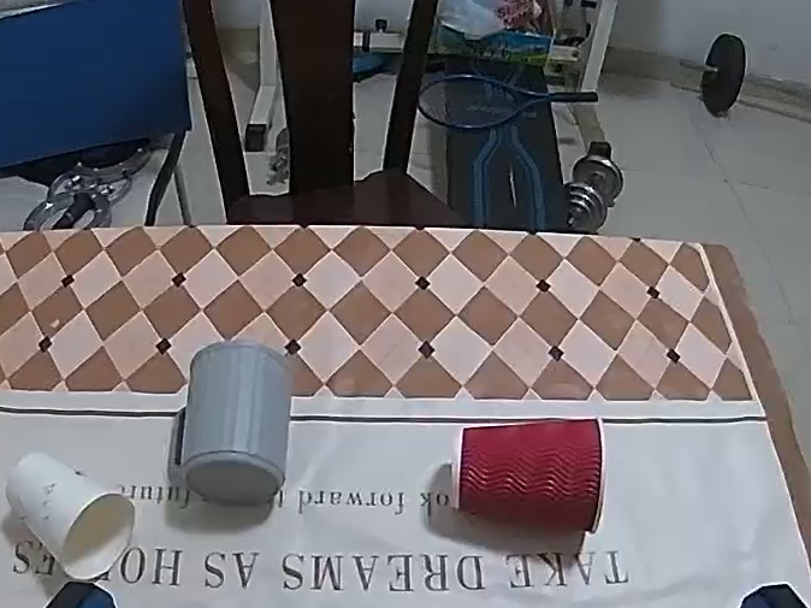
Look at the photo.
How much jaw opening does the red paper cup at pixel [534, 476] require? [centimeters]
11 centimeters
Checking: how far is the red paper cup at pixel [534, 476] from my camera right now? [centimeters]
52 centimeters
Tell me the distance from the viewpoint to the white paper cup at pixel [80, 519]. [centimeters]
49 centimeters
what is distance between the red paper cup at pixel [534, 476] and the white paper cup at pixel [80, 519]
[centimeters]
33 centimeters
